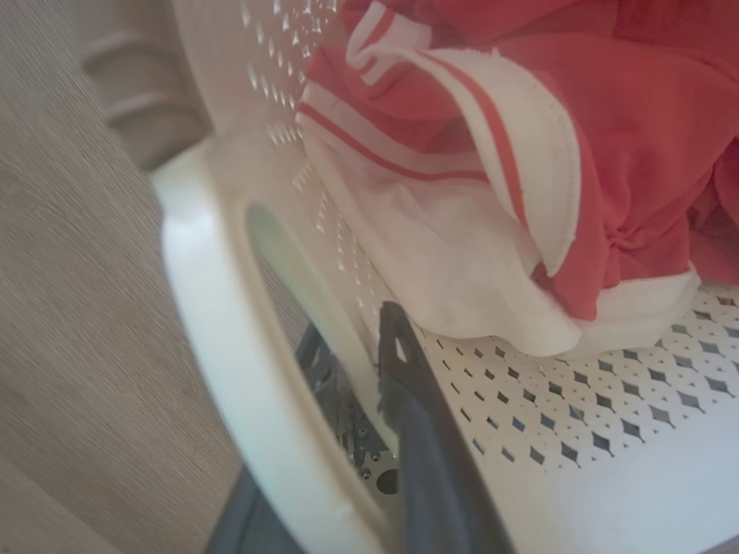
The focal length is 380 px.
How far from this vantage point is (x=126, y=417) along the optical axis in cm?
44.4

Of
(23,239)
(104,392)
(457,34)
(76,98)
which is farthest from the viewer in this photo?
(104,392)

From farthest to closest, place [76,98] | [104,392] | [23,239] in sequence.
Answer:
1. [104,392]
2. [23,239]
3. [76,98]

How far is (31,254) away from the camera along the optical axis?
0.374m

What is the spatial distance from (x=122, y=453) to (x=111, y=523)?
127 millimetres

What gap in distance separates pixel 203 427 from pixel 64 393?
0.521ft

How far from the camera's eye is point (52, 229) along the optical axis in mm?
368

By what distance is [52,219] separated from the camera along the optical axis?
365 millimetres

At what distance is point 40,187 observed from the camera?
0.354 metres

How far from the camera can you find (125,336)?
0.411 m

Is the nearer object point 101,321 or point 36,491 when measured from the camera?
point 101,321

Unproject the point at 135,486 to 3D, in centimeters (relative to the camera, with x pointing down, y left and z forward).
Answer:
(26.6, 29.7, 48.1)

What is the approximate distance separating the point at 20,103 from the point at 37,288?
0.594 ft

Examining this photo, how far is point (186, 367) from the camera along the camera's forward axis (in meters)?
0.428

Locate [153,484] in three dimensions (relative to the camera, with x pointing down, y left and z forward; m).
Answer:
(0.264, 0.274, 0.482)

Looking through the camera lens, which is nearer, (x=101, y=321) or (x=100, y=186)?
(x=100, y=186)

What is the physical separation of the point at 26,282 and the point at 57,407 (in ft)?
0.507

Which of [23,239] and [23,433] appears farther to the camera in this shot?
[23,433]

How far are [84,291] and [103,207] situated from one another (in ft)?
0.307

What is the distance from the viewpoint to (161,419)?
449mm

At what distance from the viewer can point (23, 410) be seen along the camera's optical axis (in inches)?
16.94

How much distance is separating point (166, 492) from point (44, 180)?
15.63 inches

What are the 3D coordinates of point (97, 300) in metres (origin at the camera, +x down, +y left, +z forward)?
(0.025, 0.285, 0.395)
